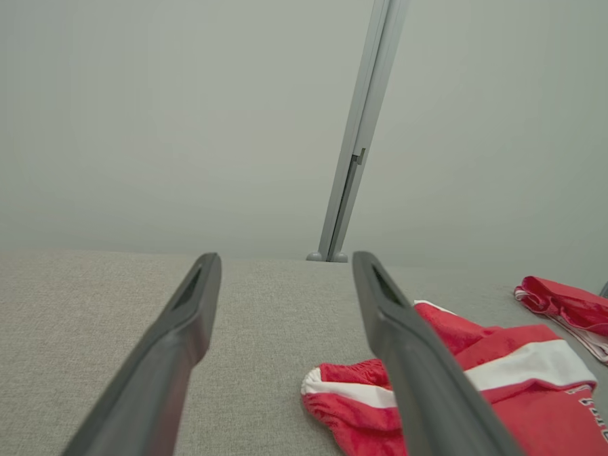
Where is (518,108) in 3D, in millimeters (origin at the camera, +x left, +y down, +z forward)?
(-490, -272, 757)

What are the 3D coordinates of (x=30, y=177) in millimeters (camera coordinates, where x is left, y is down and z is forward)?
(500, -92, 582)

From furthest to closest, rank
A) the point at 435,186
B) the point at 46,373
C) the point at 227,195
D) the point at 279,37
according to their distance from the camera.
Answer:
the point at 435,186 > the point at 227,195 > the point at 279,37 > the point at 46,373

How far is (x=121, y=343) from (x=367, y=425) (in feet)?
0.703

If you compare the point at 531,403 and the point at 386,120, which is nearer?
the point at 531,403

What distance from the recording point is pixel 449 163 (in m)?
0.786

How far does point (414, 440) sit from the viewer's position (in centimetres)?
6.5

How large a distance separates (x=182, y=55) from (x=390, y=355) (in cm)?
63.0

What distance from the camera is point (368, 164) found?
0.750m

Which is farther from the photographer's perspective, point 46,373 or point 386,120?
point 386,120

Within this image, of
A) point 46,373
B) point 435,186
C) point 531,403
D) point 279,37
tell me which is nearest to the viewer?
point 531,403

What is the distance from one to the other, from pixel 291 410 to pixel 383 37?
0.659 meters

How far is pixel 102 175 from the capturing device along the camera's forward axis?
0.614 meters

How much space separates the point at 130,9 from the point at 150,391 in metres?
0.645

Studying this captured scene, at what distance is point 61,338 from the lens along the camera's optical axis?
28.6 cm

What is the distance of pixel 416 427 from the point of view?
6.4 centimetres

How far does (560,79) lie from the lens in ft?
2.441

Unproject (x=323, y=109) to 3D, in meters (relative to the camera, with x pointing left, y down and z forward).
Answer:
(-0.039, -0.238, 0.665)

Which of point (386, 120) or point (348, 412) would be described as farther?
point (386, 120)

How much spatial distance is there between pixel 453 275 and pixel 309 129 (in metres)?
0.380

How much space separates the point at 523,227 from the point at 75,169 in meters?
1.066

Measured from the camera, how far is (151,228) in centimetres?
68.2

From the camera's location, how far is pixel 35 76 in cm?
51.6
